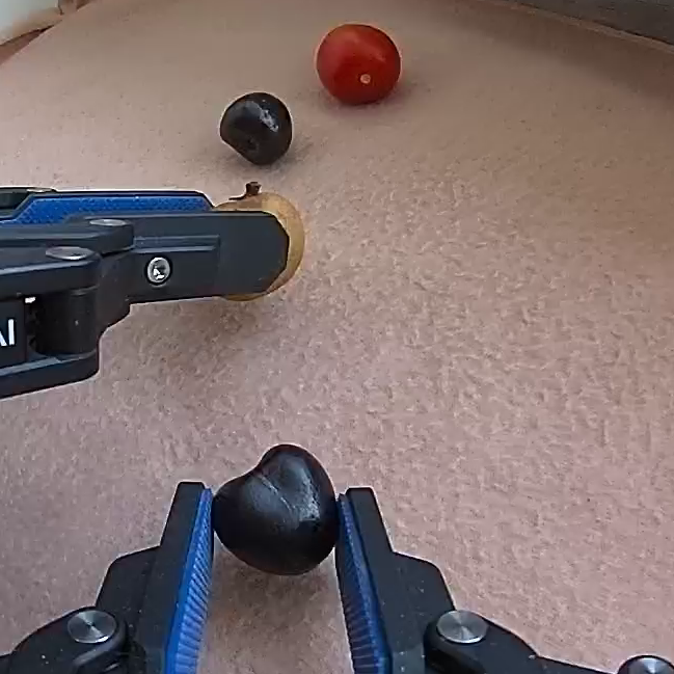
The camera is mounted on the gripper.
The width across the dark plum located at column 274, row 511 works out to 24 millimeters.
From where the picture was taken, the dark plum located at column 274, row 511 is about 117 millimeters away.
